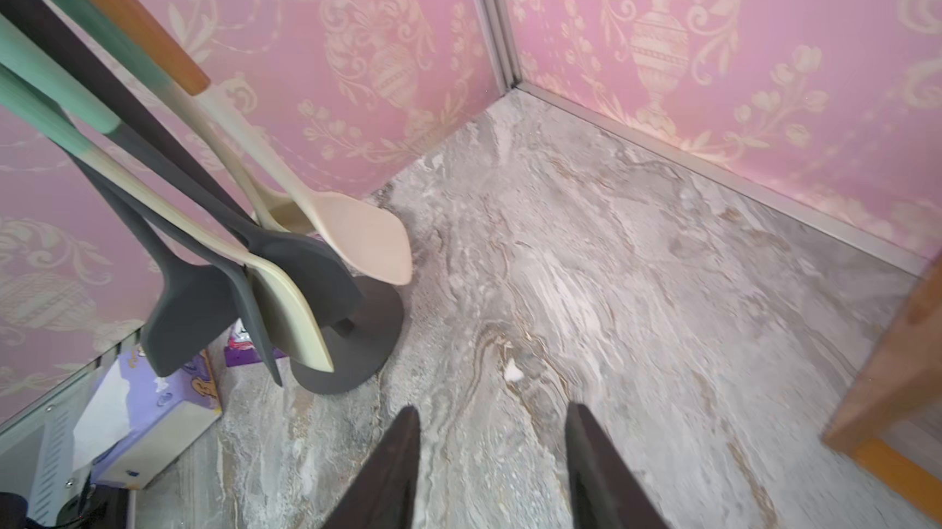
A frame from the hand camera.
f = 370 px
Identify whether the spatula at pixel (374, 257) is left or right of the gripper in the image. From what I can see, left.
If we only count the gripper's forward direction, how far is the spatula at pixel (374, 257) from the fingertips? Something like 23.3 cm.
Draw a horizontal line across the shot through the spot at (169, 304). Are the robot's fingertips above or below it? The robot's fingertips appear below the spot at (169, 304) in the shot.
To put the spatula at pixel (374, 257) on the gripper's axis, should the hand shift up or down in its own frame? Move the gripper down.
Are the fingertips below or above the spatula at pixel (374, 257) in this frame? The fingertips appear below the spatula at pixel (374, 257) in the frame.
